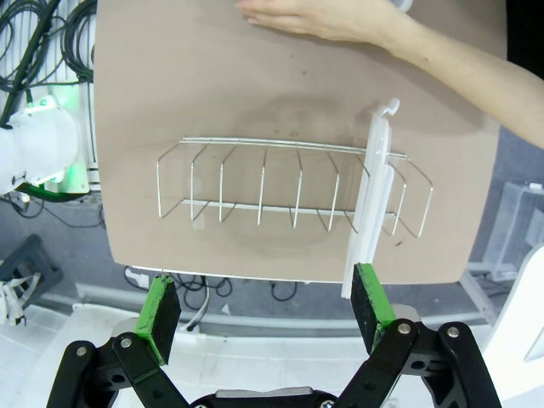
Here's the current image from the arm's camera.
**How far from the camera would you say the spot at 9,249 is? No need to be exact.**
It's 172 cm away.

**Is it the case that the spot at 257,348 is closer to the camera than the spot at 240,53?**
nope

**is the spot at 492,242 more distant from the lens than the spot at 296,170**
yep

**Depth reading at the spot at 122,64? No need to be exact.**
37 cm from the camera.

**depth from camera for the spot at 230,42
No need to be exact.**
About 36 cm.

